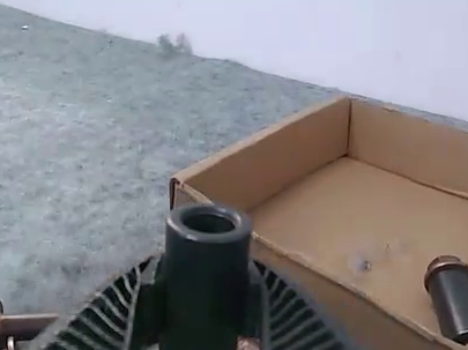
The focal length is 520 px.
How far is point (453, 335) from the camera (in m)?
0.200
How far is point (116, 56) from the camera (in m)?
0.537
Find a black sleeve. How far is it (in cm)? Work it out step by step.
Position in the image: (205, 265)
Edges: (159, 287), (247, 290)
Size in the image = sqrt((247 - 159)^2 + (290 - 287)^2) = 88 px
Actual size: about 1.9 cm
Distance from the camera = focal length * actual size / size in the image = 520 * 1.9 / 88 = 11.2 cm
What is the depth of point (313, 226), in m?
0.277
